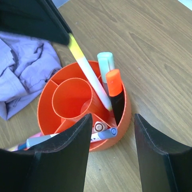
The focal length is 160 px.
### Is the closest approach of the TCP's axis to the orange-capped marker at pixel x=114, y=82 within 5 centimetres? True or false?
true

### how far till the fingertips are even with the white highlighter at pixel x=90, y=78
7.6 centimetres

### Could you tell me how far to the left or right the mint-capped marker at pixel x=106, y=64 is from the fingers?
1.2 centimetres left

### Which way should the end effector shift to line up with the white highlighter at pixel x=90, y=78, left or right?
left

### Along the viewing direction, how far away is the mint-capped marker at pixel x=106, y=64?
22.4 centimetres

